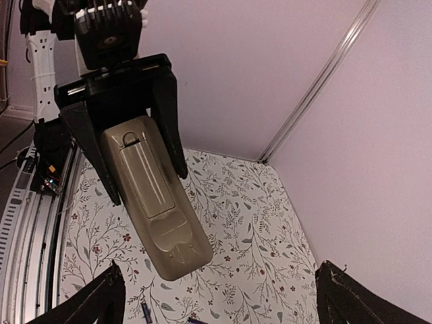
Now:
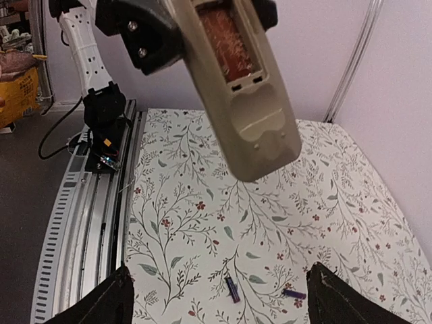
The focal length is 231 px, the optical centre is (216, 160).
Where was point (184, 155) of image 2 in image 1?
hidden
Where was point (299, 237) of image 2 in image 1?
[208, 275]
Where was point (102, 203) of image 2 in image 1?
[44, 224]
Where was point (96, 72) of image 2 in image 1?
[48, 103]
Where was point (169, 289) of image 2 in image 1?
hidden
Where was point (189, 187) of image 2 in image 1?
[119, 218]
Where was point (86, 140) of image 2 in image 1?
[33, 155]
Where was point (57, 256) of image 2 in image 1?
[4, 269]
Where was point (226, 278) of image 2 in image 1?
[142, 303]
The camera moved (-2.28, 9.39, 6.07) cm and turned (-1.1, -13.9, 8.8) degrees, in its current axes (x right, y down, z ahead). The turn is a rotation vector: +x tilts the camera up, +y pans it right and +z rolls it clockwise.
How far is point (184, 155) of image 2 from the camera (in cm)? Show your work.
Same point in image 1: hidden, so can't triangulate
Estimated depth ≈ 53.3 cm
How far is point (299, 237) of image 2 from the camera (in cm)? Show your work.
Same point in image 1: (208, 275)
Lens distortion: too large to triangulate
Estimated depth ≈ 41.5 cm
